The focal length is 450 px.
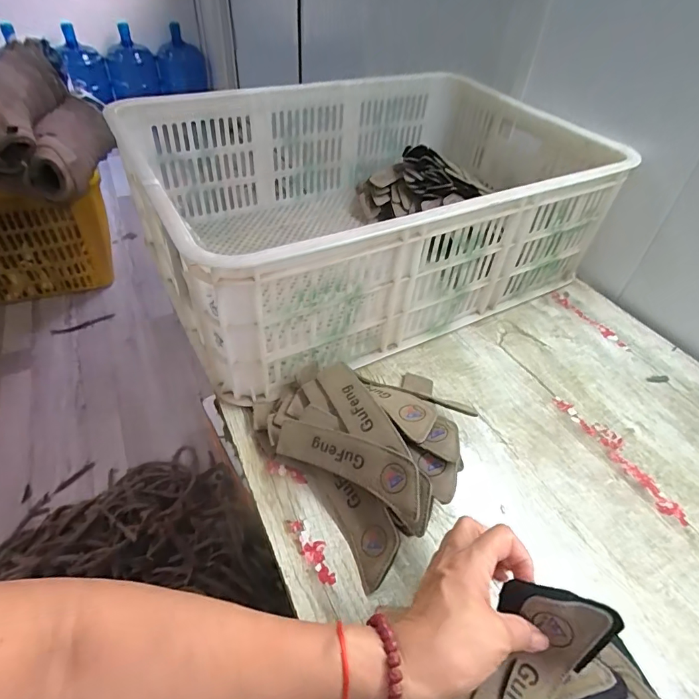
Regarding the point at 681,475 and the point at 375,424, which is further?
the point at 681,475

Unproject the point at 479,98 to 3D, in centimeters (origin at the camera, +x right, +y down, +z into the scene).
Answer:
(23.2, -44.6, 79.3)

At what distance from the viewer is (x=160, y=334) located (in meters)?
1.498

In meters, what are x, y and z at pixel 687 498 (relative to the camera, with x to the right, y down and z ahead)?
(0.348, 0.154, 0.459)

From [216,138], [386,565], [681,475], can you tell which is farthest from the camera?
[216,138]

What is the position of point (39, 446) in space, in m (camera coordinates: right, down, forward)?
(-0.771, 0.240, 1.107)

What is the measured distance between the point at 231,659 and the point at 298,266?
288mm

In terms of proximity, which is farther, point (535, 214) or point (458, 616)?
point (535, 214)

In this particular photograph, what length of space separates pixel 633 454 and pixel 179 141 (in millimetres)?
789

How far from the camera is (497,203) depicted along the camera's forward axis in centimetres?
49.3

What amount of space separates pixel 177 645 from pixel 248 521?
2.154 feet

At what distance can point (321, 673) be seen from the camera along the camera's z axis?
253 mm

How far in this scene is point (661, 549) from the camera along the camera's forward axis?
1.367ft

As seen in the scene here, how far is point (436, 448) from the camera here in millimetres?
411

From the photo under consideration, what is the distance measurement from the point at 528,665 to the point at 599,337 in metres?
0.473

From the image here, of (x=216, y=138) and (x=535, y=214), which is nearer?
(x=535, y=214)

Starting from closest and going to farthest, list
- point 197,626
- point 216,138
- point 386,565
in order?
point 197,626 → point 386,565 → point 216,138

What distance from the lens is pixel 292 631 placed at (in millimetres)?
268

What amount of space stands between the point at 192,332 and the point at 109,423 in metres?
0.746

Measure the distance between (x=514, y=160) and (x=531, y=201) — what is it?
1.107 ft

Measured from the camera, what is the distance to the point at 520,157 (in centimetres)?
79.4

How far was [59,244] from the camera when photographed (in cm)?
150.7

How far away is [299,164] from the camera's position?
825mm
